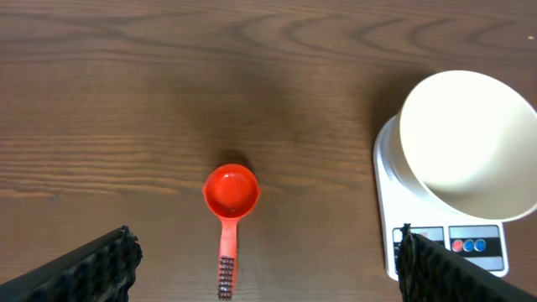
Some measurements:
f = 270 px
Are my finger tips less than 0.43 m off from the red scoop seen at column 232, row 192? yes
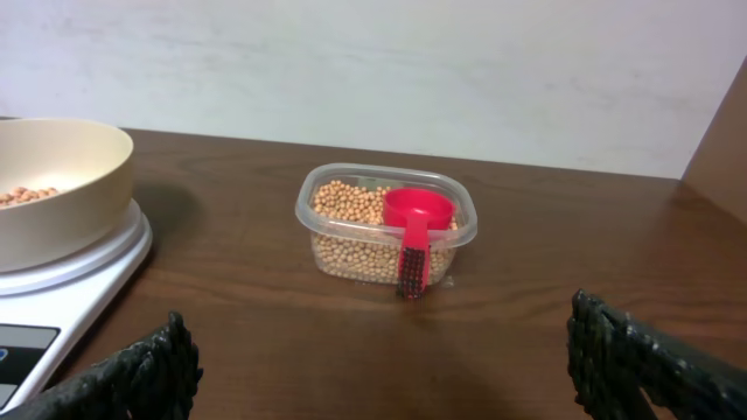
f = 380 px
Are my finger tips less than 0.2 m off from the bowl seen at column 68, row 155? no
